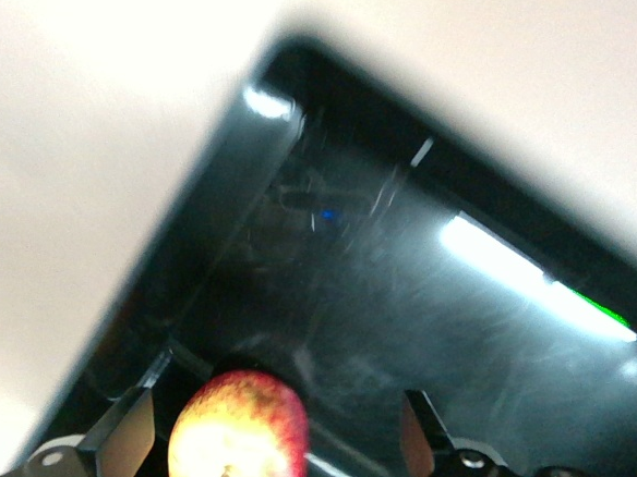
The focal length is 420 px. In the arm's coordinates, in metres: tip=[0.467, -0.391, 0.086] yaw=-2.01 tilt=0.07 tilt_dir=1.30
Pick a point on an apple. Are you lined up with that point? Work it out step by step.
Apple: pixel (238, 440)
Where the gripper would land: (277, 411)
Gap right in the image ~ -0.014 m
Gap up in the image ~ -0.007 m
Image right, in the arm's axes = (cos(yaw), sin(yaw)) = (cos(-2.01), sin(-2.01)) = (-0.425, -0.905)
Image up, in the arm's axes = (-sin(yaw), cos(yaw)) = (0.905, -0.425)
Move = gap right * image right + gap up * image up = -0.014 * (-0.425, -0.905) + (-0.007) * (0.905, -0.425) = (0.000, 0.016) m
Target = tip + move = (0.467, -0.391) + (0.000, 0.016) = (0.467, -0.375) m
Length of the move = sqrt(0.000**2 + 0.016**2) = 0.016 m
Lined up (within 0.02 m)? 0.016 < 0.02, so yes
